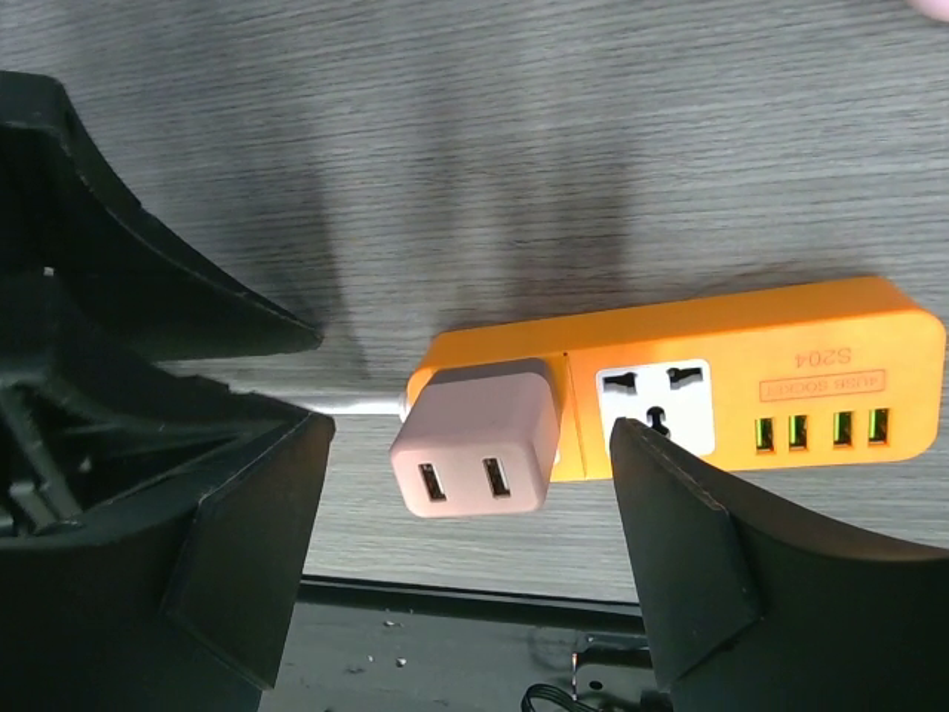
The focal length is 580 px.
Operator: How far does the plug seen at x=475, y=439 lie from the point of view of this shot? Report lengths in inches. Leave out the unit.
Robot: 5.8
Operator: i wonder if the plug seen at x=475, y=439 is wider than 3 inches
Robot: no
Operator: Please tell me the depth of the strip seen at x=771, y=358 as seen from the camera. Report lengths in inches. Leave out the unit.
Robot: 6.6
